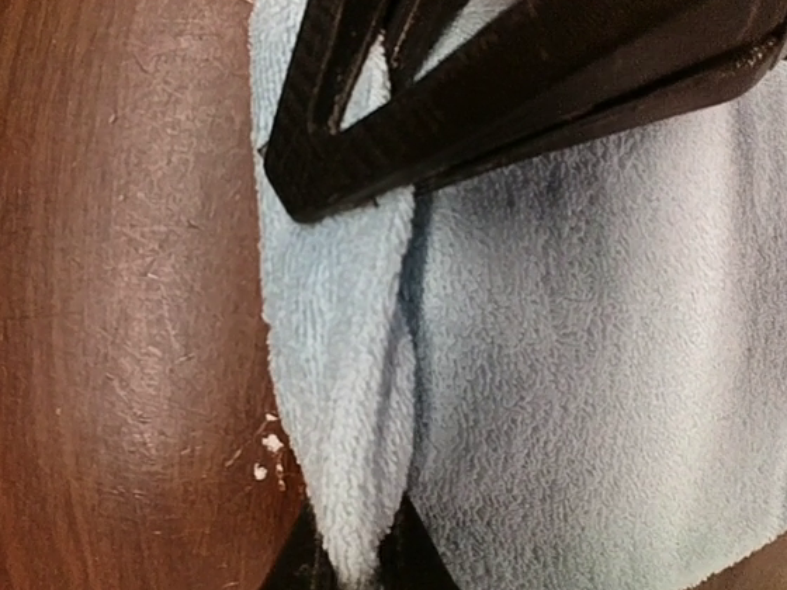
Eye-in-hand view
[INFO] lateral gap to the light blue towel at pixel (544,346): 4.0 centimeters right
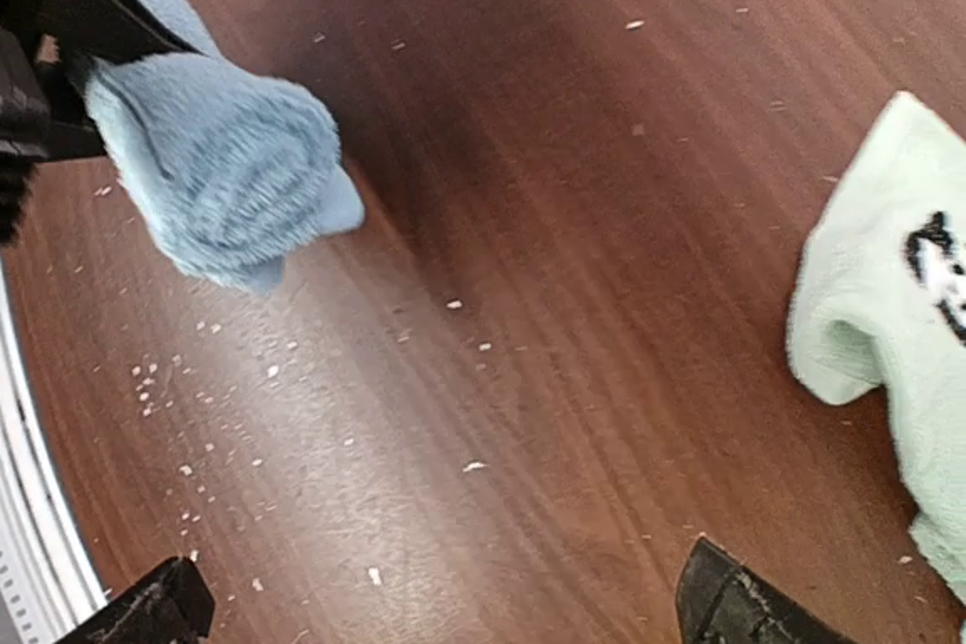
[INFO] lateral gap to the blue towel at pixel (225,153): 5.6 centimeters left
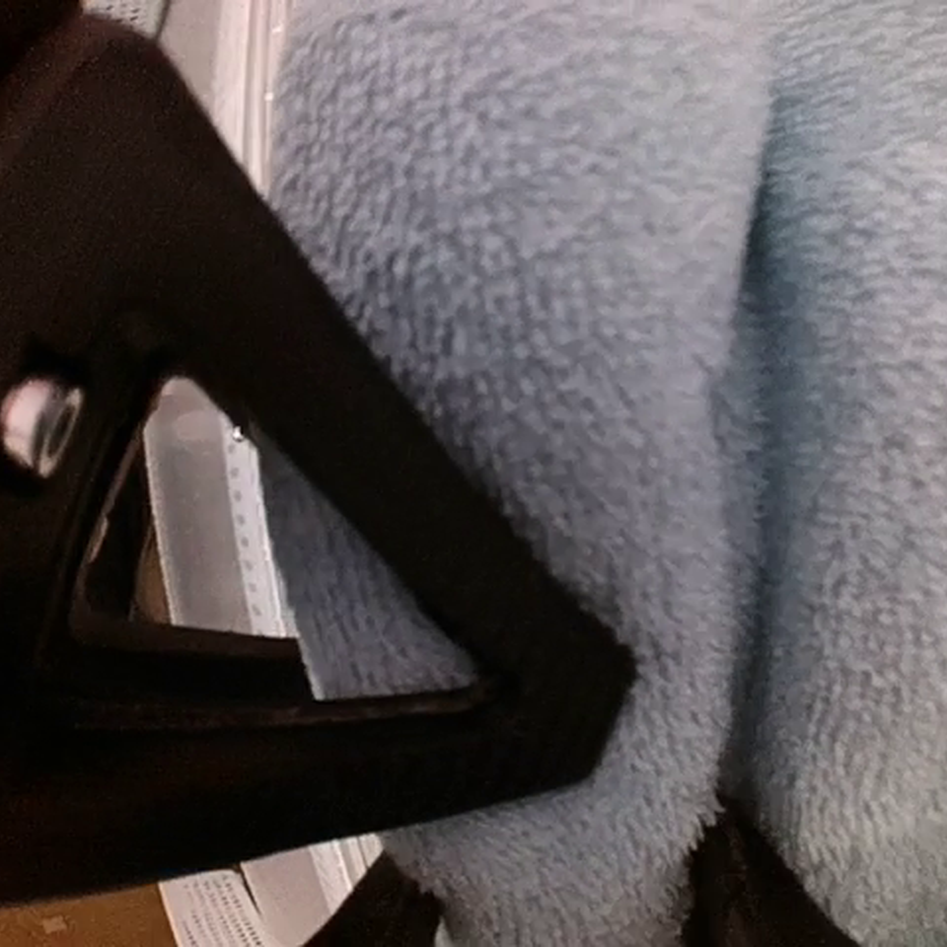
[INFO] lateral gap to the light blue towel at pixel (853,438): 2.9 centimeters right
